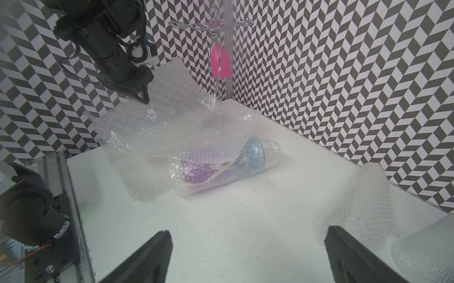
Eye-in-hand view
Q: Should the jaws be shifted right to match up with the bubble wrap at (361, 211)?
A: Yes
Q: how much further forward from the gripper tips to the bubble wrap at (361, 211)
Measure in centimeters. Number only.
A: 18.1
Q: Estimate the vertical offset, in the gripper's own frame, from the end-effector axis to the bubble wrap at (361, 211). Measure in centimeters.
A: down: 17.9
